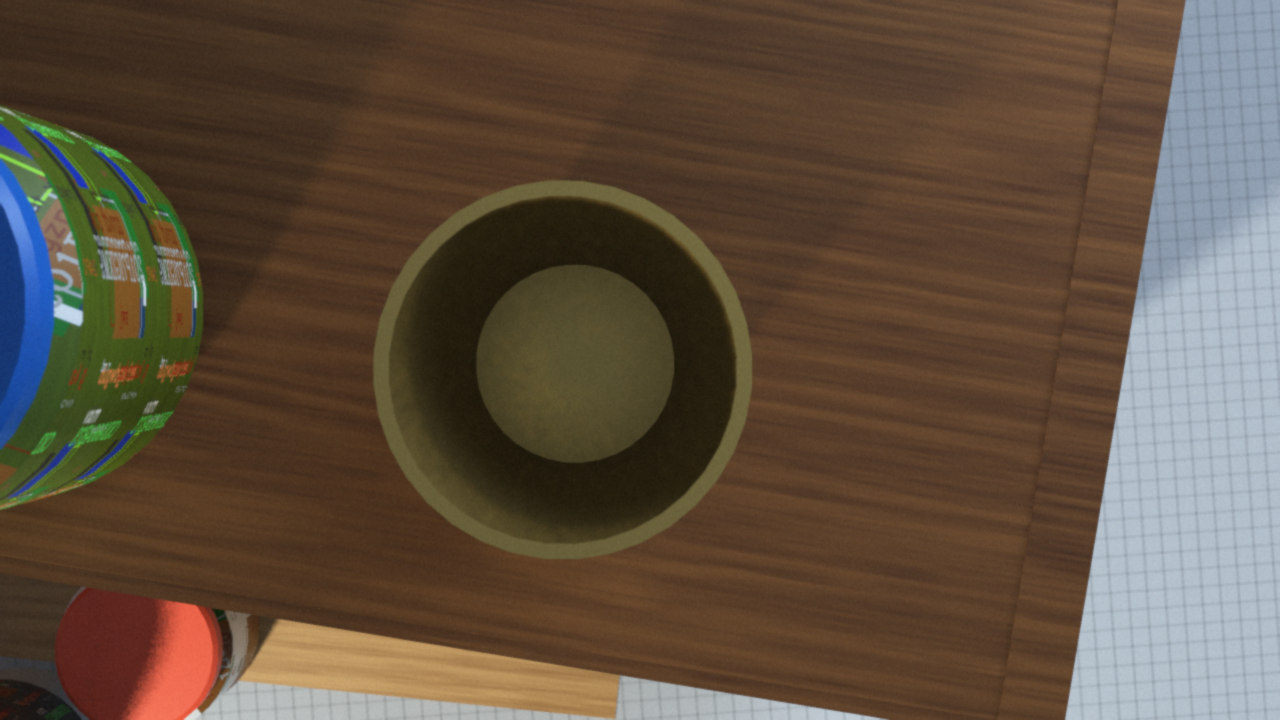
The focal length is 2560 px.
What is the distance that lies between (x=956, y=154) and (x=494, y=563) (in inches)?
5.61

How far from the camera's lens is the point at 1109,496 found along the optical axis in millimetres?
1152

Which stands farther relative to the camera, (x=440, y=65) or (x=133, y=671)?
(x=133, y=671)

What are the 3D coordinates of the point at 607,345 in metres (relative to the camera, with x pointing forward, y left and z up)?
(0.586, 0.007, 0.003)

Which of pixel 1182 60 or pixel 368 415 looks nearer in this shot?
pixel 368 415

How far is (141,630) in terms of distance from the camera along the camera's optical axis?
3.447 feet

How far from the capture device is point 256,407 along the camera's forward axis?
0.59 meters

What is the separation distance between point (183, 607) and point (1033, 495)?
0.54 metres

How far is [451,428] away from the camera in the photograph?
0.54 m

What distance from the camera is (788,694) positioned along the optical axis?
59.1cm

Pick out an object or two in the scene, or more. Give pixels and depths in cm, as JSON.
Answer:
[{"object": "jar", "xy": [149, 655], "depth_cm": 105.1}]

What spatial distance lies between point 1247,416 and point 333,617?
659mm

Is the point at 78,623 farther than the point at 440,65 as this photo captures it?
Yes

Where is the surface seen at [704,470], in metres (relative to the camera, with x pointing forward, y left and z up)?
(0.496, -0.013, -0.021)

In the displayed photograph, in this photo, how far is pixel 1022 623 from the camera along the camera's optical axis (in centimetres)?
59.0

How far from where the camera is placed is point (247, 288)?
590 mm

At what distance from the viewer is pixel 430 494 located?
19.49 inches

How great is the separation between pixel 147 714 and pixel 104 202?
0.59m
